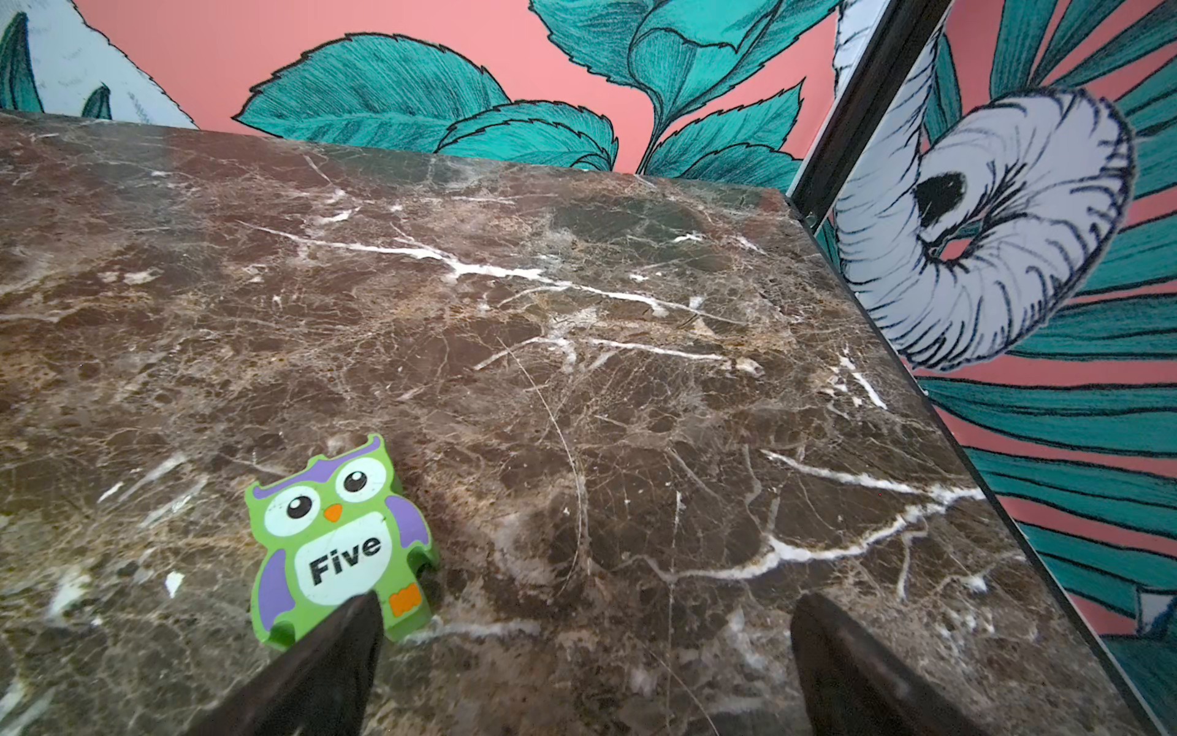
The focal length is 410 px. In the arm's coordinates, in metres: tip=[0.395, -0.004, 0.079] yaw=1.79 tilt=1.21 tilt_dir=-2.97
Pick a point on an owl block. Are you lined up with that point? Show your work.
Owl block: at (338, 541)
Spot straight below the gripper: (556, 669)
Error right in the image ≈ -0.077 m
Error up in the image ≈ 0.031 m
Image right, in the arm's axes = (cos(yaw), sin(yaw)) = (cos(1.79), sin(1.79)) = (-0.217, 0.976)
Image up, in the arm's axes = (-sin(yaw), cos(yaw)) = (-0.976, -0.217)
Move = error right * image right + error up * image up = -0.077 * (-0.217, 0.976) + 0.031 * (-0.976, -0.217) = (-0.014, -0.082) m
Target = tip + move = (0.395, -0.004) + (-0.014, -0.082) = (0.381, -0.086) m
Length of the move = sqrt((-0.014)^2 + (-0.082)^2) = 0.083 m
Lined up (within 0.02 m)? 0.083 >= 0.02, so no
